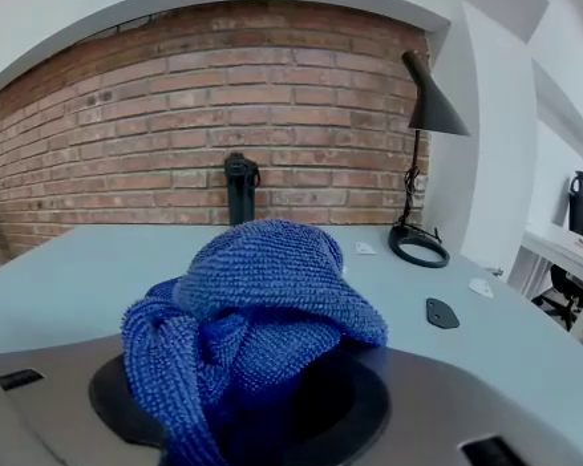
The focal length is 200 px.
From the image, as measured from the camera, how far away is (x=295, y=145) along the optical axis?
0.546 meters

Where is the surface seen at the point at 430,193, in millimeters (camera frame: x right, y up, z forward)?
(490, 128, 653)

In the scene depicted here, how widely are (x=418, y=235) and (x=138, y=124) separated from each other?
0.882 metres

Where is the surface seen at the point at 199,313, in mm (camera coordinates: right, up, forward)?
(-31, -29, 63)

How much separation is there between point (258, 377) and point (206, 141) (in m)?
0.582

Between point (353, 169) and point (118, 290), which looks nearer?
point (118, 290)

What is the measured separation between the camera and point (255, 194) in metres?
0.579

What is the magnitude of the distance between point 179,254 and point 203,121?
376 mm

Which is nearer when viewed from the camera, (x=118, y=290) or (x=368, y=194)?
(x=118, y=290)

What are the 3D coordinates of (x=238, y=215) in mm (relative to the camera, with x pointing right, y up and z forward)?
(-143, 47, 530)

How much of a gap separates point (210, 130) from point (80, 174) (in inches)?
20.46

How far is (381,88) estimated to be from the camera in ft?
1.715

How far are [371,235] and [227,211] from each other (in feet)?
1.407

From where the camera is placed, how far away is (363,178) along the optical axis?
0.616 metres

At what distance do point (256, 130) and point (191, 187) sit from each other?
10.14 inches

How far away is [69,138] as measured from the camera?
1.270ft

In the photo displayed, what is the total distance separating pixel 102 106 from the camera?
0.387 m

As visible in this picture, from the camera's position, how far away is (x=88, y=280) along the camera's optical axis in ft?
0.853

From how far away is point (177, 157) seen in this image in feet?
1.638

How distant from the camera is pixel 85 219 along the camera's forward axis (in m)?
0.501

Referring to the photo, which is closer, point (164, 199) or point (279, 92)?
point (279, 92)
